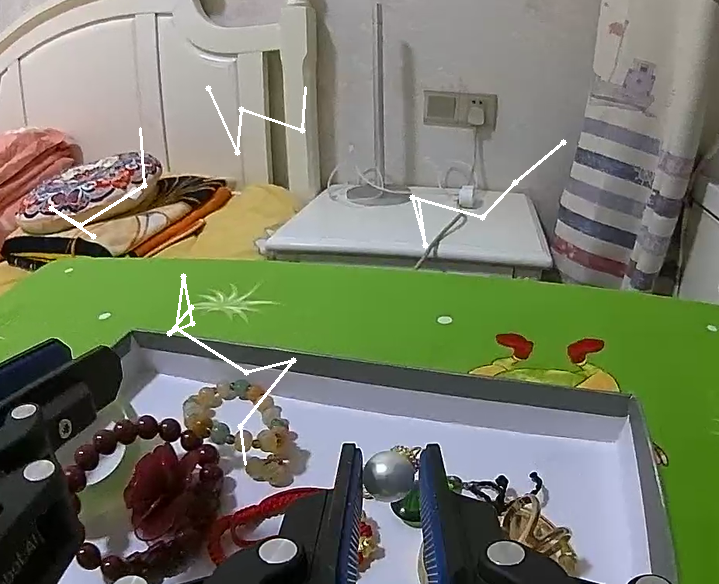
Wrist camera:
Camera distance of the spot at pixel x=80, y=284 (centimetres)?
Maybe 42.0 centimeters.
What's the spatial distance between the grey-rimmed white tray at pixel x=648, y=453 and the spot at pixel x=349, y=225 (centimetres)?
approx 81.2 centimeters
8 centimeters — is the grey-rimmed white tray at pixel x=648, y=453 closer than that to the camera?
No
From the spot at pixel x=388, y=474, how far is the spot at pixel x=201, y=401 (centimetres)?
Roughly 16.4 centimeters.
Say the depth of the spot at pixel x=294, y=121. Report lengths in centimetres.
Around 113.4 centimeters.
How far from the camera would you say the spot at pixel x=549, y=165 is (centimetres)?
Estimated at 108.6 centimeters.
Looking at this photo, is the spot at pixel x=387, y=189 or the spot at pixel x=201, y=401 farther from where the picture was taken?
The spot at pixel x=387, y=189 is deeper.
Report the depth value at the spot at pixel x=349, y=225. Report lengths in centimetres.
Its depth is about 94.3 centimeters.
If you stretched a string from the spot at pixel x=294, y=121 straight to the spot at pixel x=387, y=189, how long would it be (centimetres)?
Estimated: 28.7 centimeters.
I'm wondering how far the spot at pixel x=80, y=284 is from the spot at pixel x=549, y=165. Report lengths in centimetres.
I get 103.9 centimeters.
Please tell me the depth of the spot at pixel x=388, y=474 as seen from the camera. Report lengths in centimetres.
I'd estimate 11.3 centimeters.
